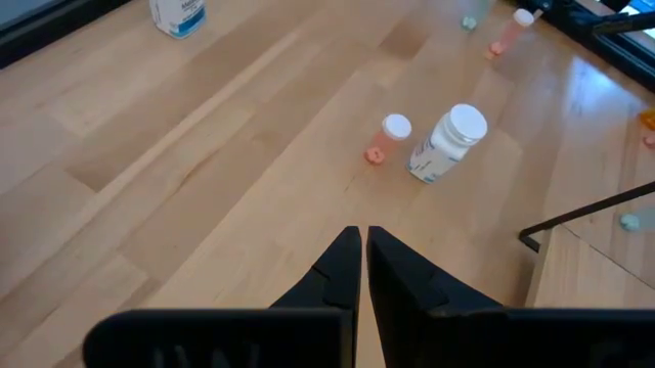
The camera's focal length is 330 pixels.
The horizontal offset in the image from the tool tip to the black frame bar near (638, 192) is 24.0cm right.
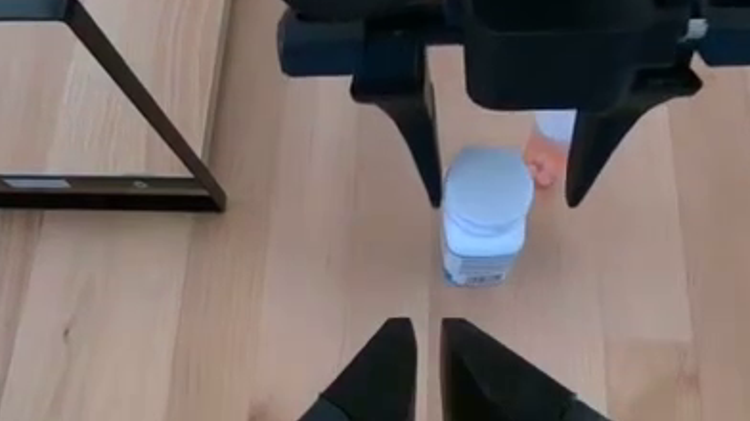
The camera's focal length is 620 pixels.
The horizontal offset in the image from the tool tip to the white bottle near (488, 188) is 4.3cm right.
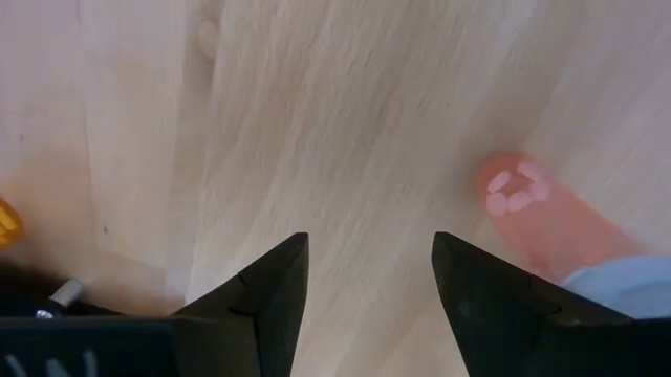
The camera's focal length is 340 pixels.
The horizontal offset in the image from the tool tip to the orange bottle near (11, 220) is 21.3cm left.
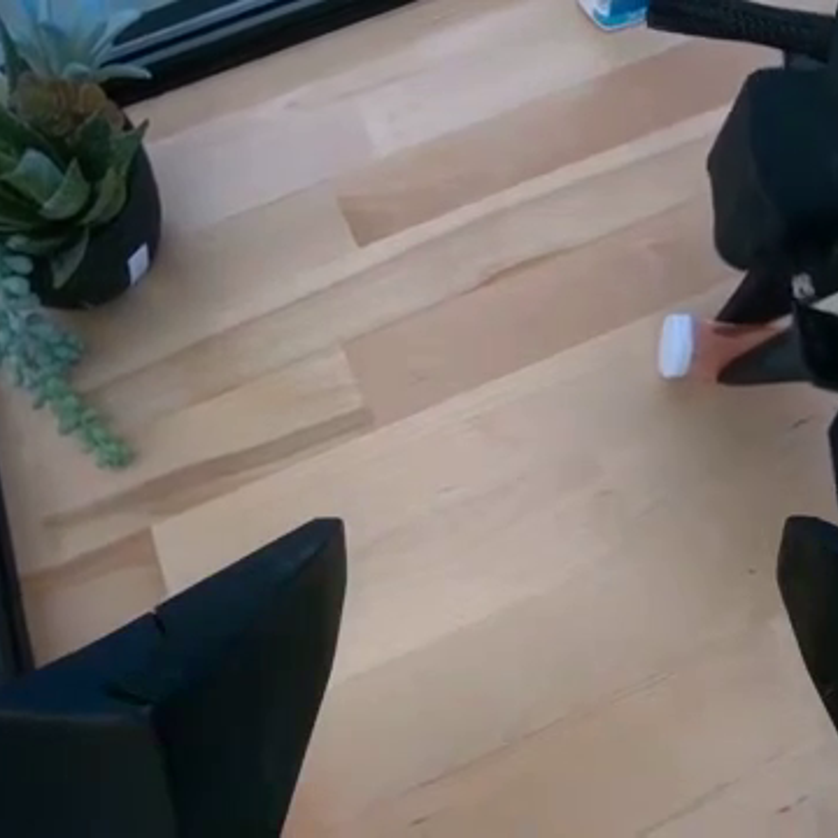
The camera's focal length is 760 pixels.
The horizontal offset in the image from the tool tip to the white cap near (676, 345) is 7.4cm right.
